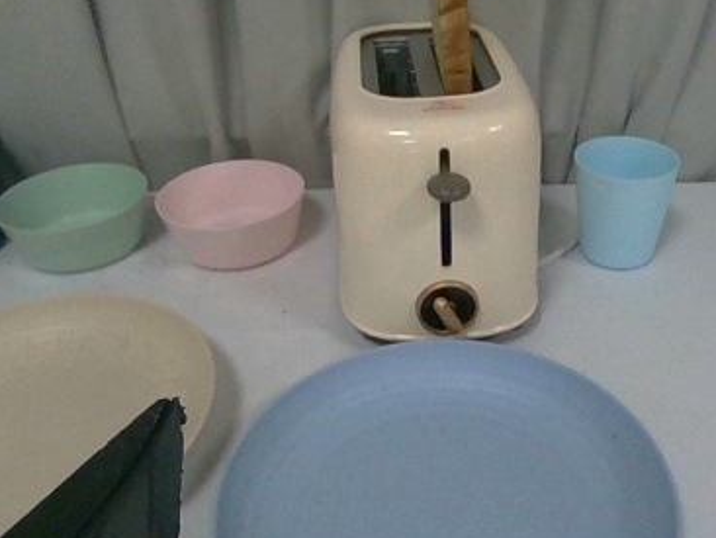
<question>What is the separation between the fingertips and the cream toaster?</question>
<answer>around 35.2 cm</answer>
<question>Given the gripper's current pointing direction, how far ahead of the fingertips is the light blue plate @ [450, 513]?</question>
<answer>around 19.7 cm</answer>
